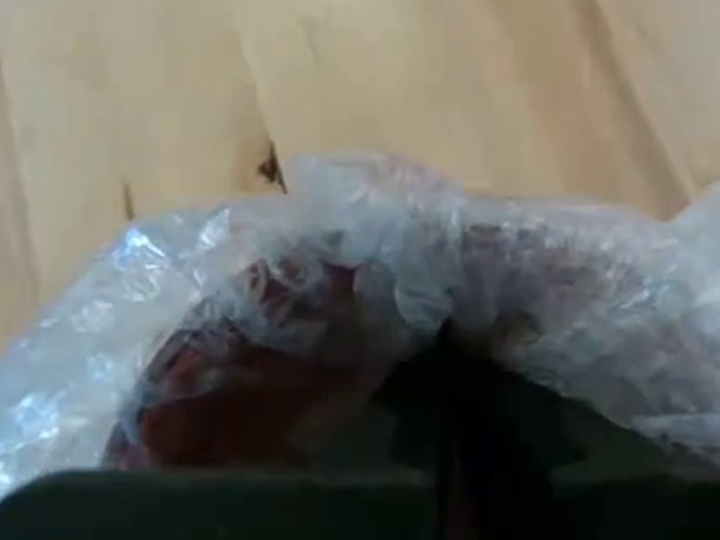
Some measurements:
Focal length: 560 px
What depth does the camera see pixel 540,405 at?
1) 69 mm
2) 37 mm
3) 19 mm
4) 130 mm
1
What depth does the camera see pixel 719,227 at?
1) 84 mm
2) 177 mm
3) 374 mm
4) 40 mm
2
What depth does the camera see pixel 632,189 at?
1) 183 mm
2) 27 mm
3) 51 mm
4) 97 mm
1
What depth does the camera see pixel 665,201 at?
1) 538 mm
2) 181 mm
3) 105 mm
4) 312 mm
2
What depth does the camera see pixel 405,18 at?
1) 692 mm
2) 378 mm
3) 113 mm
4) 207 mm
4
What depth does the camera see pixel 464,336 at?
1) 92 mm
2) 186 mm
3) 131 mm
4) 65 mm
1
